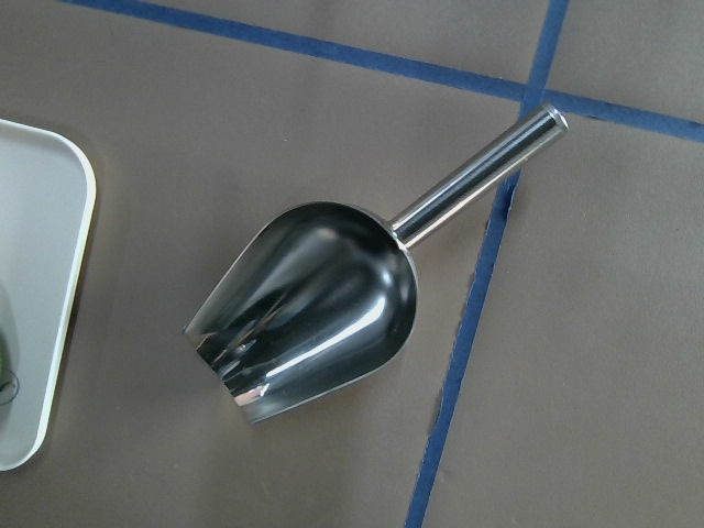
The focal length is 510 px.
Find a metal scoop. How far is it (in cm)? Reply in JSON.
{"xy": [311, 310], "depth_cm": 28.7}
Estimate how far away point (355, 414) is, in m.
0.31
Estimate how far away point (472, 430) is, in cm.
30.6
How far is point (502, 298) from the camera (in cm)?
29.8
